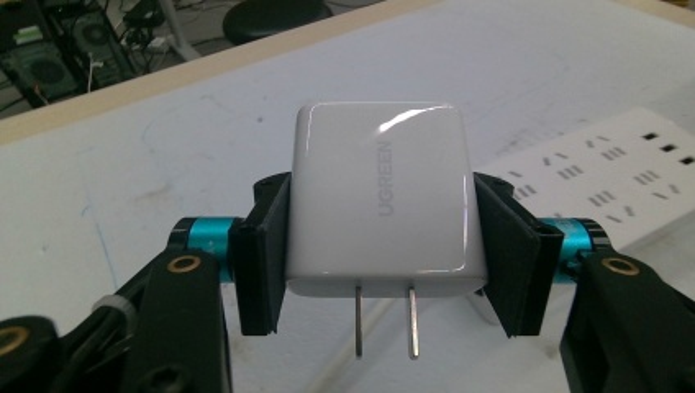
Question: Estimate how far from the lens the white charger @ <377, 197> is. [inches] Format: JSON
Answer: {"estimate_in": 3.7}

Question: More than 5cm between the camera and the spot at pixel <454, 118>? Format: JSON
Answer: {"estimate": true}

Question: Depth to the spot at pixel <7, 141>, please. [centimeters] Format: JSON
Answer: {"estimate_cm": 30.5}

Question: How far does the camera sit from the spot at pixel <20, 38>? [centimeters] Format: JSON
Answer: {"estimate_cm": 106.3}

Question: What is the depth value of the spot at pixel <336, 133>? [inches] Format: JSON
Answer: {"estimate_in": 4.1}

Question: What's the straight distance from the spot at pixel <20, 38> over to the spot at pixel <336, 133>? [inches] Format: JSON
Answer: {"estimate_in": 56.8}

